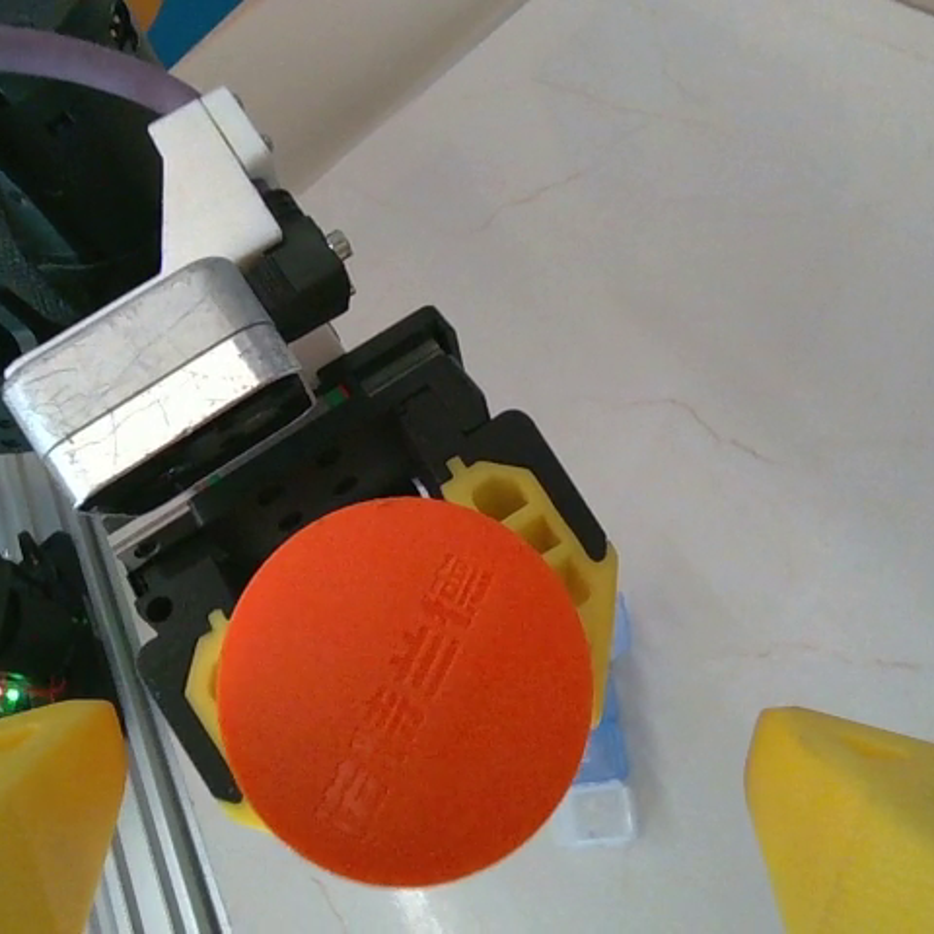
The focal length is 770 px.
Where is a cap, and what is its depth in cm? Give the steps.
Location: (405, 691)
Endpoints: (269, 557), (540, 828)
Apparent size = √((540 − 269)² + (828 − 557)²) = 383 px
Real size ≈ 4.9 cm
Depth = focal length × real size / apparent size = 770 × 4.9 / 383 = 9.9 cm
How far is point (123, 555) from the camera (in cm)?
18.2
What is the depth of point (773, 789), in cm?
8.8
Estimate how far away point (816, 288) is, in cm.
45.9
